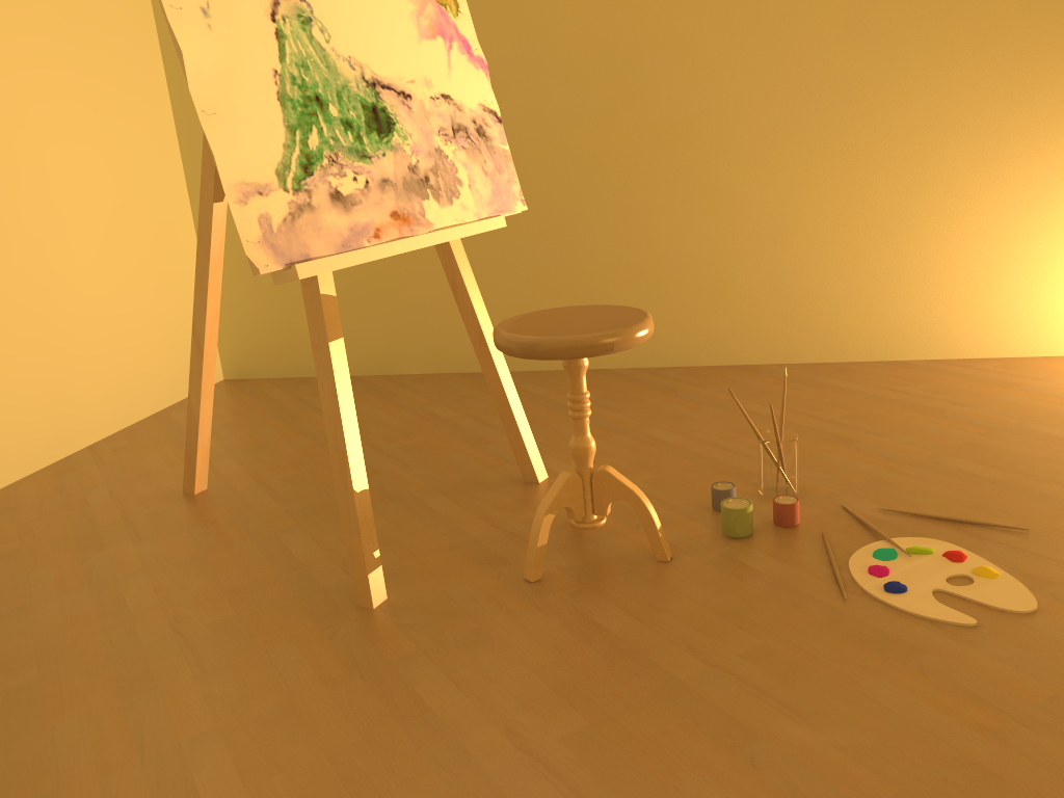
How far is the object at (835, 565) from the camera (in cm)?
197.2
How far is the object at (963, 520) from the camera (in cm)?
212.0
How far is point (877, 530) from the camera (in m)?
2.096
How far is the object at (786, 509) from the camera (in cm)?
218.2
